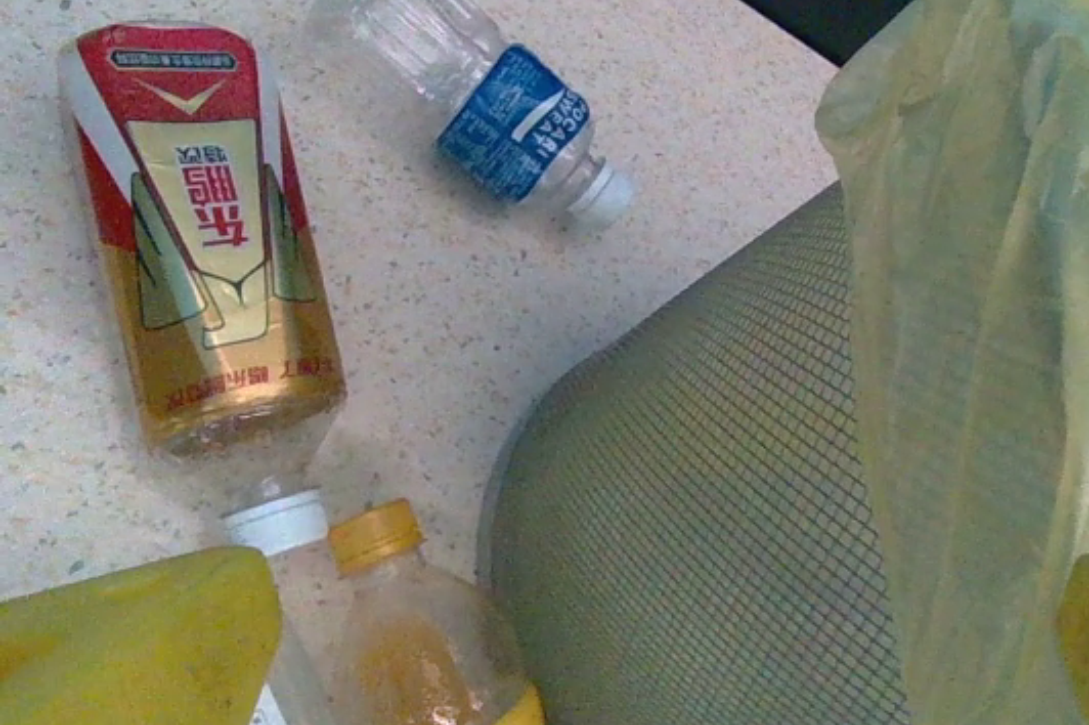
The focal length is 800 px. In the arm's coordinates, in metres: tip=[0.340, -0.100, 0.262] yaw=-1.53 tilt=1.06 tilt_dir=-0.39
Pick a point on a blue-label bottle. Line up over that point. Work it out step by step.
Blue-label bottle: pixel (492, 115)
Spot straight below the gripper: (246, 642)
Gap right in the image ≈ 0.045 m
Gap up in the image ≈ 0.212 m
Image right, in the arm's axes = (cos(yaw), sin(yaw)) = (cos(-1.53), sin(-1.53)) = (0.041, -0.999)
Image up, in the arm's axes = (-sin(yaw), cos(yaw)) = (0.999, 0.041)
Move = gap right · image right + gap up · image up = 0.045 · (0.041, -0.999) + 0.212 · (0.999, 0.041) = (0.214, -0.036) m
Target = tip + move = (0.340, -0.100) + (0.214, -0.036) = (0.554, -0.136) m
Distance to move = √(0.214² + (-0.036)²) = 0.217 m
Lined up before the move (within 0.02 m)? 0.217 ≥ 0.02, so no
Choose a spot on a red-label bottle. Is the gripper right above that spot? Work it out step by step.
Red-label bottle: pixel (205, 240)
Spot straight below the gripper: (246, 642)
Gap right in the image ≈ -0.049 m
Gap up in the image ≈ 0.115 m
Image right, in the arm's axes = (cos(yaw), sin(yaw)) = (cos(-1.53), sin(-1.53)) = (0.041, -0.999)
Image up, in the arm's axes = (-sin(yaw), cos(yaw)) = (0.999, 0.041)
Move = gap right · image right + gap up · image up = -0.049 · (0.041, -0.999) + 0.115 · (0.999, 0.041) = (0.113, 0.054) m
Target = tip + move = (0.340, -0.100) + (0.113, 0.054) = (0.453, -0.046) m
Distance to move = √(0.113² + 0.054²) = 0.125 m
Lined up (within 0.02 m)? 0.125 ≥ 0.02, so no
